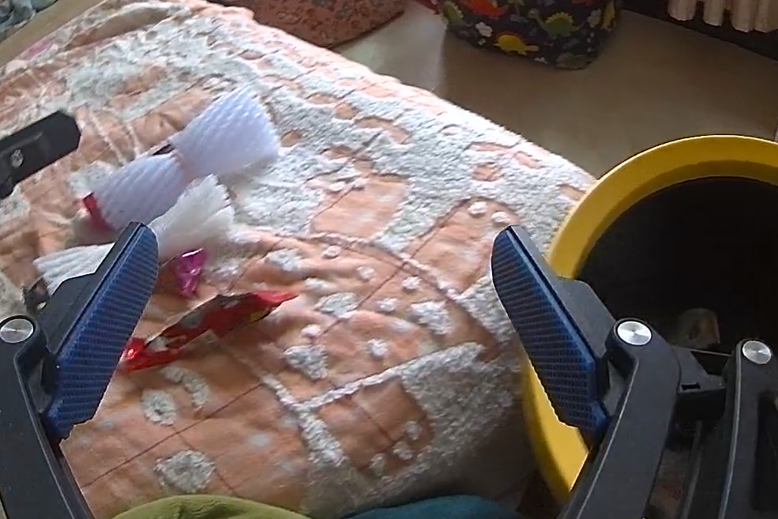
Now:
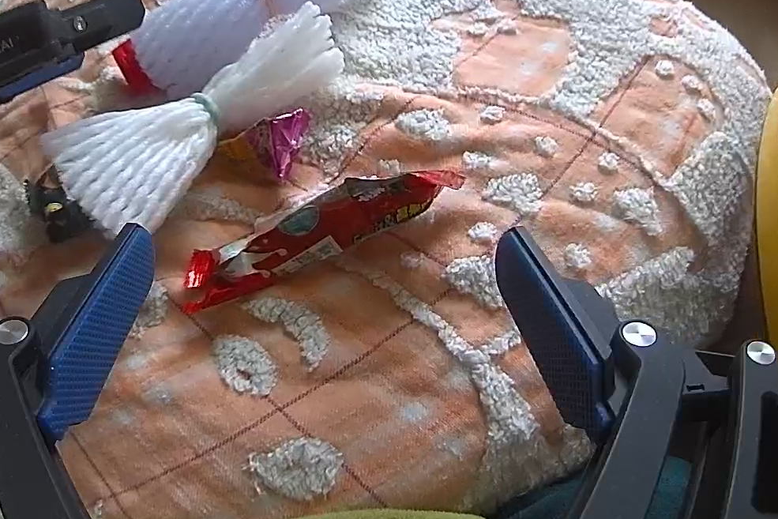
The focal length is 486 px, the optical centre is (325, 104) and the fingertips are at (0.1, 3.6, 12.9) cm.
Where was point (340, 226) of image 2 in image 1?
[216, 323]
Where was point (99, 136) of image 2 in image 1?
[73, 261]
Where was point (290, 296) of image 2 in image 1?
[188, 366]
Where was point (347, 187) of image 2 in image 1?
[218, 299]
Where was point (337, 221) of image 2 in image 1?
[214, 320]
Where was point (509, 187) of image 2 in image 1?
[333, 301]
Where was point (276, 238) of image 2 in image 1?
[179, 329]
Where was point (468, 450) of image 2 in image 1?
[297, 469]
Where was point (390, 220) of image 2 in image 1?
[247, 320]
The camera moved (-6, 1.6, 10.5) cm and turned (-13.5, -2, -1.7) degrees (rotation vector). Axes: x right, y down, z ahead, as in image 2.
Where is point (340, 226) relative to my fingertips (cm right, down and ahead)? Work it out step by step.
Match in image 1: (216, 323)
Lens distortion: too large to triangulate
Depth by eye ≈ 16.7 cm
Right of the camera = (x - centre x) * depth / focal length = (340 - 325) * 16.7 / 486 = 0.5 cm
Down from the camera = (y - centre y) * depth / focal length = (226 - 104) * 16.7 / 486 = 4.2 cm
From the fingertips = (right, down, depth) - fingertips = (0.5, 4.2, 16.7) - (0.1, 3.6, 12.9) = (0.4, 0.6, 3.8) cm
Is that point where the fingertips would close? no
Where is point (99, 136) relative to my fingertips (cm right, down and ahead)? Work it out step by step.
Match in image 1: (73, 261)
Lens distortion: too large to triangulate
Depth by eye ≈ 18.7 cm
Right of the camera ≈ -9.4 cm
Down from the camera ≈ 1.3 cm
From the fingertips = (right, down, depth) - fingertips = (-9.4, 1.3, 18.7) - (0.1, 3.6, 12.9) = (-9.5, -2.3, 5.8) cm
Is that point where the fingertips would close? no
